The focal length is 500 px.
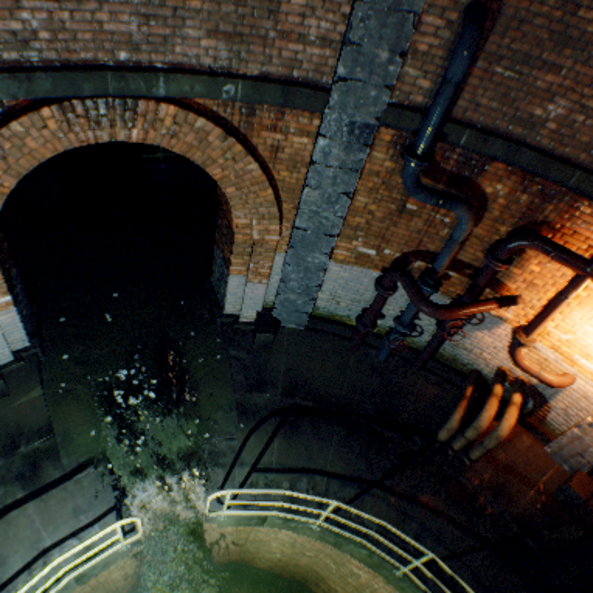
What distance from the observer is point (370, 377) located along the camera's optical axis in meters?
9.17

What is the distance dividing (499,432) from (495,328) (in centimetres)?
166

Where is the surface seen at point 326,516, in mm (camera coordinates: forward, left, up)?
(7629, -473, -3455)

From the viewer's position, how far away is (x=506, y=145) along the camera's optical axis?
6.03 metres

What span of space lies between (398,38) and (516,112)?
5.48 ft

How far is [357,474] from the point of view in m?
8.17

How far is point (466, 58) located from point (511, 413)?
17.4 ft

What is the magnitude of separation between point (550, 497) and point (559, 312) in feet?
11.1

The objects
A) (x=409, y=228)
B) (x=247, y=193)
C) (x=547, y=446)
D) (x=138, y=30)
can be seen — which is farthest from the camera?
(x=547, y=446)

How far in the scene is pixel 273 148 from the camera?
258 inches

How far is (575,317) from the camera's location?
23.7 feet

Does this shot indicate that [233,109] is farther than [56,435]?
No

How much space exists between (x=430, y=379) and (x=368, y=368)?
1.17 metres

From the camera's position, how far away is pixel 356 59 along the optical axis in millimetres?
5499

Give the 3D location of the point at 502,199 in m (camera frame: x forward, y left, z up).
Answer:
(6.65, -2.72, 1.26)

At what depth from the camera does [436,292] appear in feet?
25.0

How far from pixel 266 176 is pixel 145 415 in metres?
4.49

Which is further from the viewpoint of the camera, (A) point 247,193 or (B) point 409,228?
(B) point 409,228

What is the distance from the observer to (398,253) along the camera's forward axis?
7791mm

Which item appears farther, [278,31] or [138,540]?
[138,540]

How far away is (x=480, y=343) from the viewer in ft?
27.8

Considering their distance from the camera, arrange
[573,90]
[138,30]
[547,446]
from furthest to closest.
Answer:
[547,446] → [573,90] → [138,30]

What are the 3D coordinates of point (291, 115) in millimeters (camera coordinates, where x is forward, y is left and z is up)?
(6210, 68, 2203)
